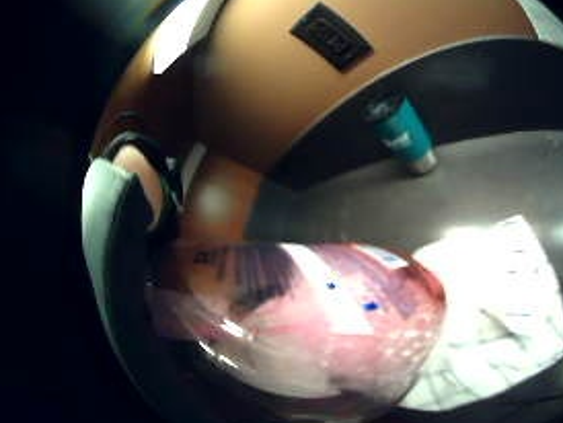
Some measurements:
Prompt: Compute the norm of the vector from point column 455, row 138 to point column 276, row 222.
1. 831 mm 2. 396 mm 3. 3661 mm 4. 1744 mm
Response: 1

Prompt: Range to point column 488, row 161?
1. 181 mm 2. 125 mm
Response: 2

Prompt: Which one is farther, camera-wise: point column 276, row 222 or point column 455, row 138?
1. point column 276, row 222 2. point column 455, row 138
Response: 1

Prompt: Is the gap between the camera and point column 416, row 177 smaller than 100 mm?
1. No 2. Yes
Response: 1

